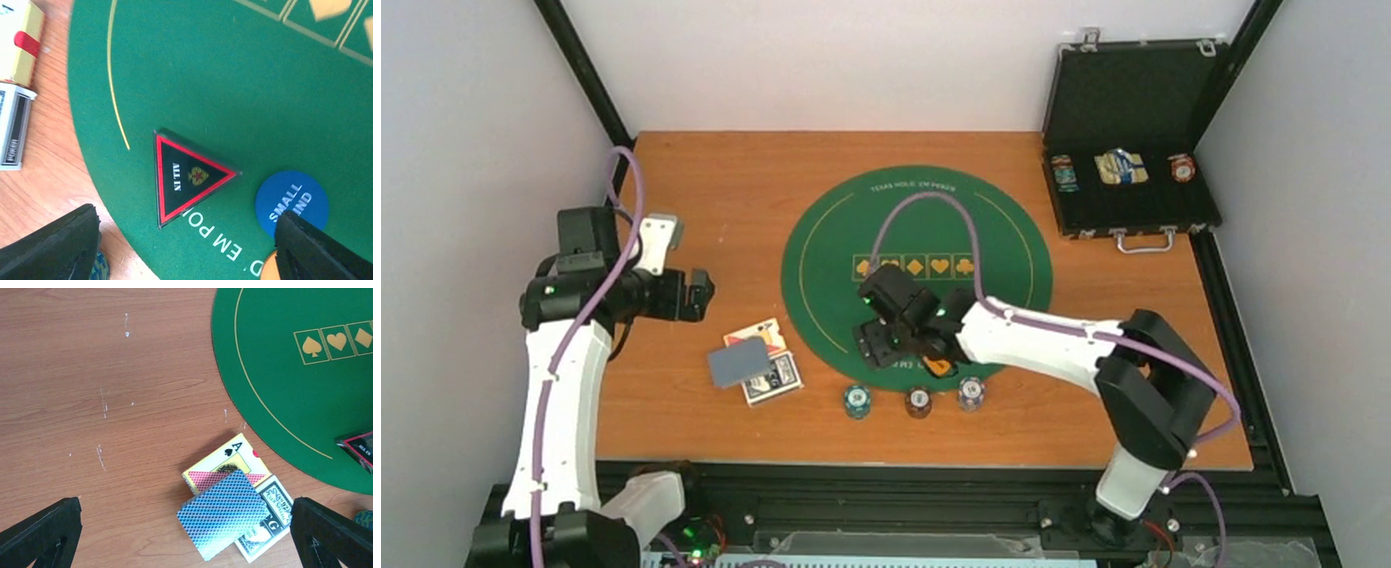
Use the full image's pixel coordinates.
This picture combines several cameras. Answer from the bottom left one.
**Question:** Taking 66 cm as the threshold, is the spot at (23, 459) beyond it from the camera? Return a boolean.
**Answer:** False

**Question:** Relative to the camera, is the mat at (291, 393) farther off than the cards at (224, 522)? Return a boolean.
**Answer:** True

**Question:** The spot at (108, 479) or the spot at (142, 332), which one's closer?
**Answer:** The spot at (108, 479).

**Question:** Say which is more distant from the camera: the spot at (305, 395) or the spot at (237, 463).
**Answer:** The spot at (305, 395).

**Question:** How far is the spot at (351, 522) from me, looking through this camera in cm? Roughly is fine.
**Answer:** 7 cm.

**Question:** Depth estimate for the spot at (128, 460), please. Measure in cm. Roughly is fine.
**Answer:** 30 cm.

